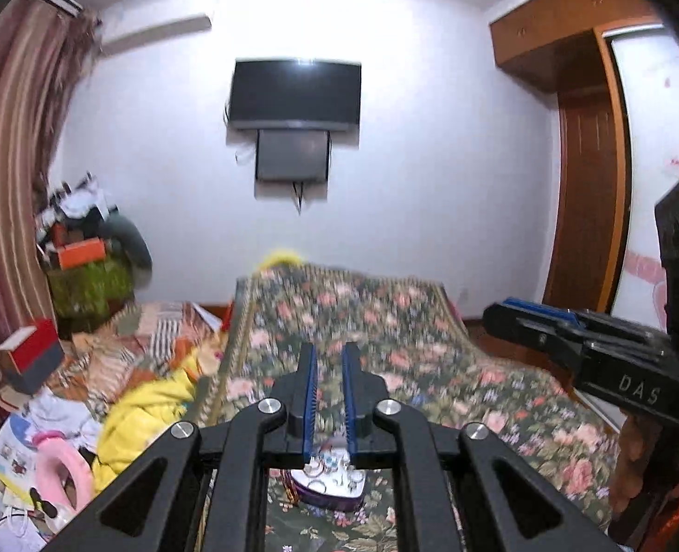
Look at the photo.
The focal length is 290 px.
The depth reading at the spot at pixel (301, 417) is 0.07 m.
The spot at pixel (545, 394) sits 0.37 m from the camera.
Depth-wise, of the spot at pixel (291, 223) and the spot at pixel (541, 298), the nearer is the spot at pixel (291, 223).
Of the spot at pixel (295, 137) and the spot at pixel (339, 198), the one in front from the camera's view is the spot at pixel (295, 137).
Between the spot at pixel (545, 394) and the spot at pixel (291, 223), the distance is 1.50 m.
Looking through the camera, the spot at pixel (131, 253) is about 1.35 m away.
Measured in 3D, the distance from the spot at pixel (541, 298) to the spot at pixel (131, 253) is 3.09 m.
